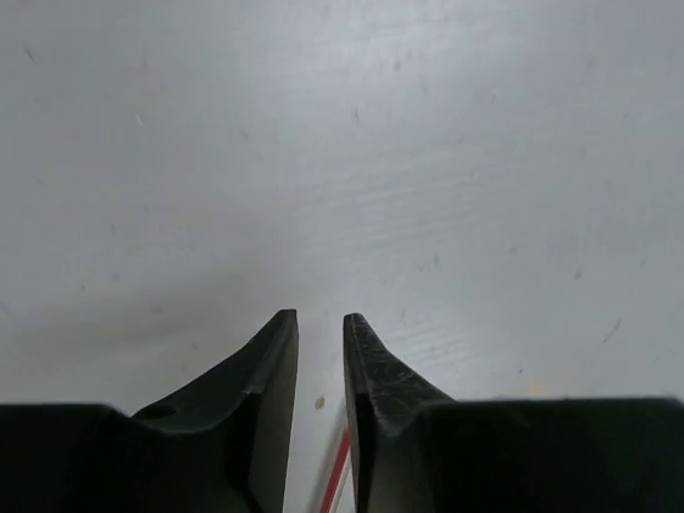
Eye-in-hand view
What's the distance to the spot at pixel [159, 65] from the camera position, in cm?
17.8
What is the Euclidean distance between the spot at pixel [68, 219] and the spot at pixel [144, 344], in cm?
5.6
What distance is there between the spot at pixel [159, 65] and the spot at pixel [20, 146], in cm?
6.0
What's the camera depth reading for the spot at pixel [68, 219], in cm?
18.1
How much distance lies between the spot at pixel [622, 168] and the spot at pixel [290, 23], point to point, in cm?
15.5
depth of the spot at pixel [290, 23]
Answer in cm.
18.3
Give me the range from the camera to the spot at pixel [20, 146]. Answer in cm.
17.5
